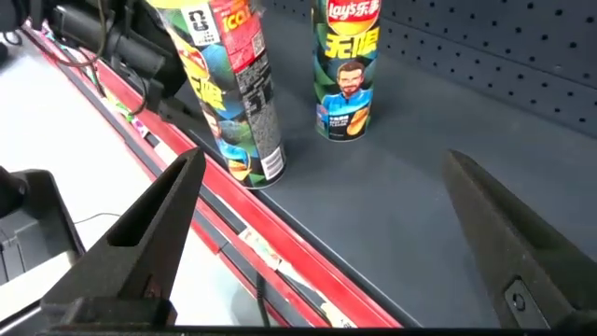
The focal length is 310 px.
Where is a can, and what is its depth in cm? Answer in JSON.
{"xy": [345, 18], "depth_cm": 23.0}
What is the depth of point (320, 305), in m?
0.629
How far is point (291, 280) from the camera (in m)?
0.669
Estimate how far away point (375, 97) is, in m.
0.395
